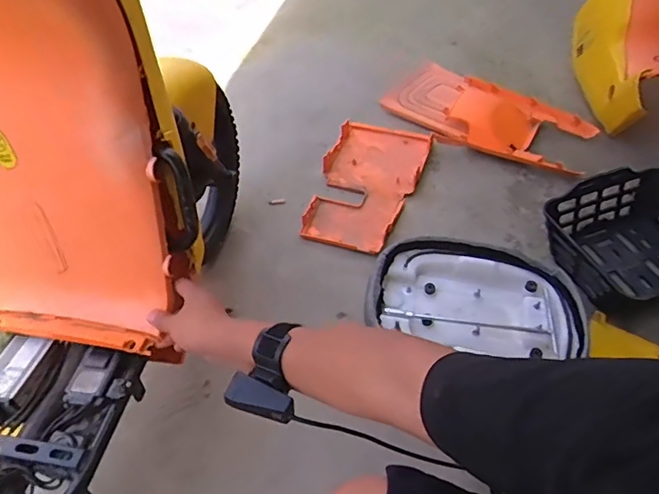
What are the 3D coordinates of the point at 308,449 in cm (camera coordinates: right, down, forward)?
(-3.4, 32.7, 82.8)

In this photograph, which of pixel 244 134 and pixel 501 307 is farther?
pixel 244 134

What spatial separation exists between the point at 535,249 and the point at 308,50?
0.912 metres

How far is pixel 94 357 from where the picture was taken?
681mm

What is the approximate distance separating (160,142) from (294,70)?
103.7 centimetres

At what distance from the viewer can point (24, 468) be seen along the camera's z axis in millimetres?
583

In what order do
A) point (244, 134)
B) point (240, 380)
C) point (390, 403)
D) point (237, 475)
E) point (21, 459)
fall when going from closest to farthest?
point (390, 403), point (240, 380), point (21, 459), point (237, 475), point (244, 134)

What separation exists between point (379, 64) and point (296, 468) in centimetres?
113.8

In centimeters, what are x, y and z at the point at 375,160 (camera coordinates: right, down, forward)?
(11.6, -21.8, 129.0)

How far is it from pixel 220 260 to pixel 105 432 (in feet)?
1.660

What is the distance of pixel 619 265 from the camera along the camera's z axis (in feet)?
3.536

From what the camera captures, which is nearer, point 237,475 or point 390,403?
point 390,403

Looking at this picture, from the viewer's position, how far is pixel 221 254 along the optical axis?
1.081 meters

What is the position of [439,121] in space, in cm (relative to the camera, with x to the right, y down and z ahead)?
(28.8, -33.0, 134.7)

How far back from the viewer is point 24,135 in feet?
1.822

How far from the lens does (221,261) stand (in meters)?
1.076

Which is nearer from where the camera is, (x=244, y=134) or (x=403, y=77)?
(x=244, y=134)

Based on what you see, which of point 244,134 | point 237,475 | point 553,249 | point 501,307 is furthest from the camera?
point 244,134

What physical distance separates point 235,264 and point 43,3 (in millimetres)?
673

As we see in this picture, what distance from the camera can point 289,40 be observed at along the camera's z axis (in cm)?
157.6

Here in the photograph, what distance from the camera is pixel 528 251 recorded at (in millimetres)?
1111

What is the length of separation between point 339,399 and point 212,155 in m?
0.510

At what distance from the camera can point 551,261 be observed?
1061 millimetres
